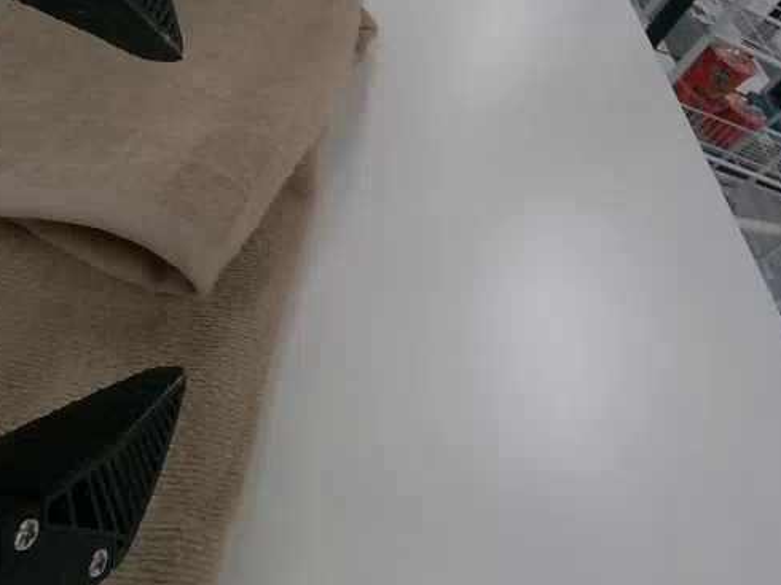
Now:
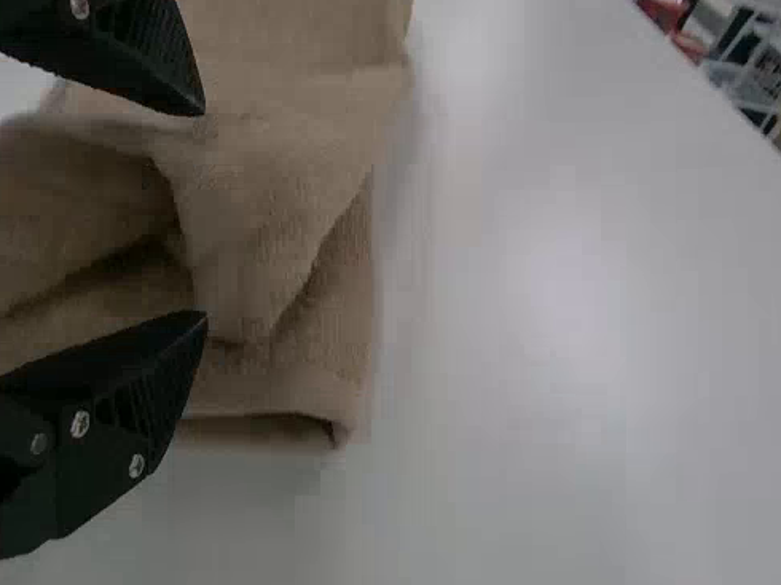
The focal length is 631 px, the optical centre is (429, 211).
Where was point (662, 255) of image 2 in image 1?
out of view
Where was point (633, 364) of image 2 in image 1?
out of view
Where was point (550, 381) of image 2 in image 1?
out of view
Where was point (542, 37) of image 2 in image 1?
[578, 277]
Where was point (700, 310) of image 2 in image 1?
out of view
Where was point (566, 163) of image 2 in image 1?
out of view
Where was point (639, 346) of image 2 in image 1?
out of view
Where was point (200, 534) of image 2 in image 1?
out of view
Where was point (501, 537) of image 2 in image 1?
out of view
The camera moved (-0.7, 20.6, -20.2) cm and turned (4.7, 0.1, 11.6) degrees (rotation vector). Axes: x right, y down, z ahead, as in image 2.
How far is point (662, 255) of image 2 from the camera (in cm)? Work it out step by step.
In image 1: out of view, so can't triangulate
Depth: about 36.0 cm
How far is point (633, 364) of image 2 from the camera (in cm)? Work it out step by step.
In image 1: out of view, so can't triangulate
Depth: about 28.7 cm
